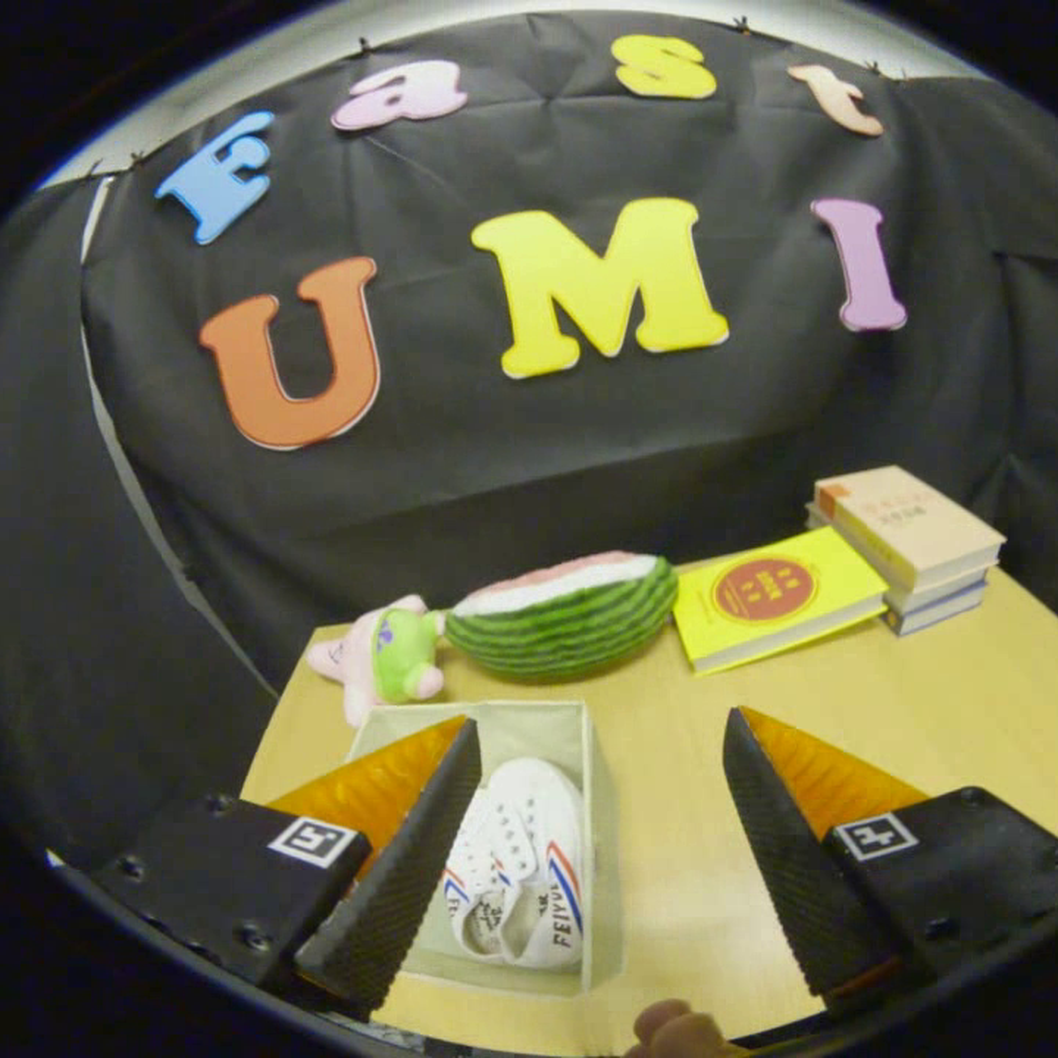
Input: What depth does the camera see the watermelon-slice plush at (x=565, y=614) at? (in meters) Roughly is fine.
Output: Roughly 0.51 meters.
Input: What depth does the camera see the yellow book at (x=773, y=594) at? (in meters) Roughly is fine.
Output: Roughly 0.57 meters.
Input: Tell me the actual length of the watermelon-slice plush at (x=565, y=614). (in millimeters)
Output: Around 275 millimeters, longest side.
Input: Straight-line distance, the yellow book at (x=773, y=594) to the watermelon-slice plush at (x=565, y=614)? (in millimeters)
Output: approx 269 millimeters
